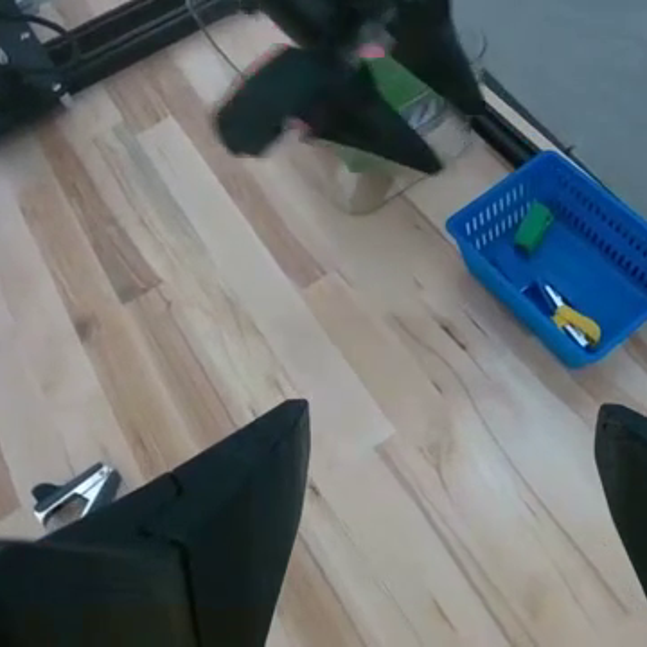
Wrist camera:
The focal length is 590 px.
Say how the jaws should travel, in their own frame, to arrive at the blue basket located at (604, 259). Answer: right by 15.5 cm, down by 6.1 cm, forward by 36.8 cm
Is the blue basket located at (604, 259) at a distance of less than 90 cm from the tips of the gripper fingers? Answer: yes
